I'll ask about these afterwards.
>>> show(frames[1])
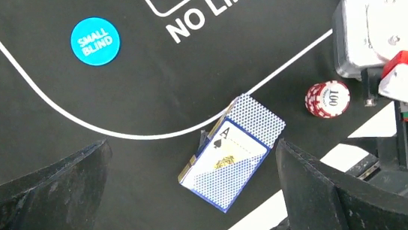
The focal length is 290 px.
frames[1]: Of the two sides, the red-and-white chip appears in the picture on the right.
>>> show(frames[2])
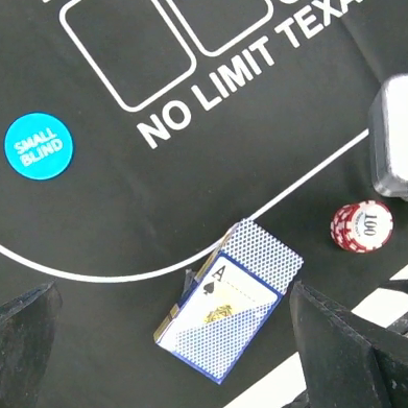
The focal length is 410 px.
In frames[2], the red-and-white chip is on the right.
